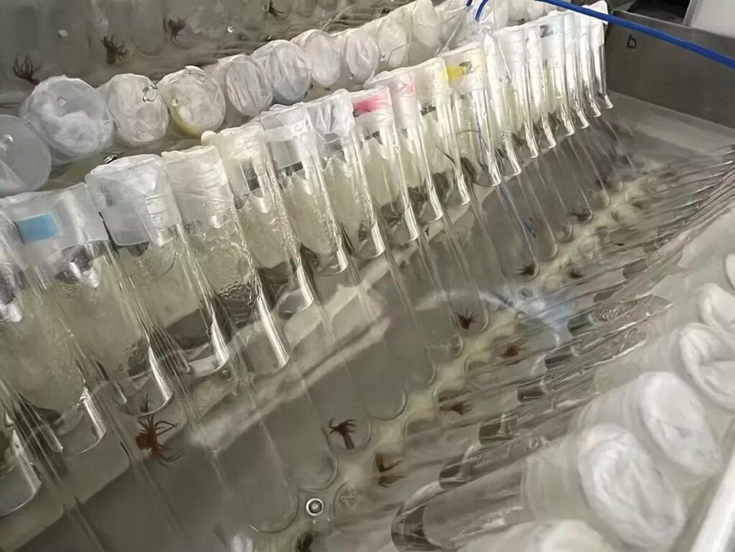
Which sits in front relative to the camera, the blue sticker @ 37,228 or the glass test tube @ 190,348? The blue sticker
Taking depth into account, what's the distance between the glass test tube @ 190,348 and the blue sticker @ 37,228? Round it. Around 8 cm
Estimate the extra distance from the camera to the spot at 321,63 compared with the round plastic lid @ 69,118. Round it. Around 8 cm
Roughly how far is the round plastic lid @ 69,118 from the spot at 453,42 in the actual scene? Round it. Around 20 cm
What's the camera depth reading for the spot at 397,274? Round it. Around 44 cm
